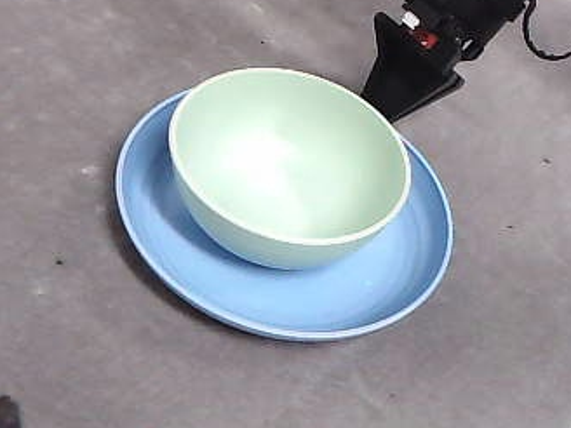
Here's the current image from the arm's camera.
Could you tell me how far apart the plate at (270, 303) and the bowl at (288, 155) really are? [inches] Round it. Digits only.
4
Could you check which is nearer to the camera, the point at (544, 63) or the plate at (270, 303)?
plate at (270, 303)
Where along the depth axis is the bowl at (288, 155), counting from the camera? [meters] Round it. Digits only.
0.50
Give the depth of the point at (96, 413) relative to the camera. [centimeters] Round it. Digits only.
38
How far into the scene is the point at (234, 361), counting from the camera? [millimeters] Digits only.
412
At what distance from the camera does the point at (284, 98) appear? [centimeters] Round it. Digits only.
49
